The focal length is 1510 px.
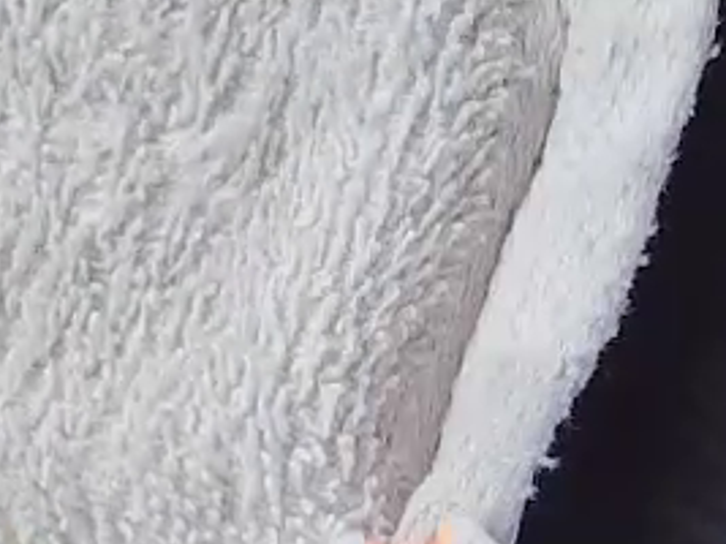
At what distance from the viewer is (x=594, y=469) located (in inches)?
4.99

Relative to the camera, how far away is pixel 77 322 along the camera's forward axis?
0.440ft

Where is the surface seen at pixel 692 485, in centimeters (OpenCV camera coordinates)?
(2.8, 1.8, 12.5)

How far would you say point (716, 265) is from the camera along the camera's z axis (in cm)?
12.9

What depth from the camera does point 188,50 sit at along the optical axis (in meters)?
0.136

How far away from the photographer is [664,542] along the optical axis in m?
0.125

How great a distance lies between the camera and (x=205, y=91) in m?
0.135

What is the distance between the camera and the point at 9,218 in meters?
0.135

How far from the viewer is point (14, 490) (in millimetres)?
131

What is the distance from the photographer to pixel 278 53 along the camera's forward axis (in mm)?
135
